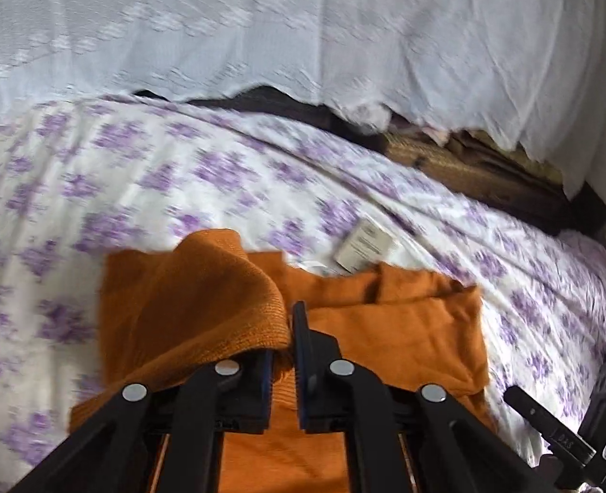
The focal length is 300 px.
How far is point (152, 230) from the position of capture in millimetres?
253

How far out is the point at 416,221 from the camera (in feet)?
1.212

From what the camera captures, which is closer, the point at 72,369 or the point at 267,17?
the point at 72,369

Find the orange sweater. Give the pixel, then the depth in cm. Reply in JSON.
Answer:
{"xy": [364, 336], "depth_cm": 24.4}

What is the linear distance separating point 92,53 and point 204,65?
23.0cm

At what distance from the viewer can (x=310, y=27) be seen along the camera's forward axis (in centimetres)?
40.1

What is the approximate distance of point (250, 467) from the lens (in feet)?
0.503

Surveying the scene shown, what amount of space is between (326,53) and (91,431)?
557 millimetres

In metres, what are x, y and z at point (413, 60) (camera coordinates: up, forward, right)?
(0.333, 0.429, 0.208)

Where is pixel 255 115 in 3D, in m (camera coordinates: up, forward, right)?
(0.213, 0.440, -0.075)

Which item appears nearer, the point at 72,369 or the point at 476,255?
the point at 72,369

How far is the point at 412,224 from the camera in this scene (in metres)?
0.363

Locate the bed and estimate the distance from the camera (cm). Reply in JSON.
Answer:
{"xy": [48, 192], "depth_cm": 23.7}

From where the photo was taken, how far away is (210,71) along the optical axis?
0.438m

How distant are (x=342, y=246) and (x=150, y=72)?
457 mm

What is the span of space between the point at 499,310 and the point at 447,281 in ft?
0.383

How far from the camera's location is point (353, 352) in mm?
231

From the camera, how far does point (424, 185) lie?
407mm

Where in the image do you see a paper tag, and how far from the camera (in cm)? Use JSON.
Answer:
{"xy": [366, 245], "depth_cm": 33.2}

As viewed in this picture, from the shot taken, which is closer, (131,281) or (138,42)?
(131,281)
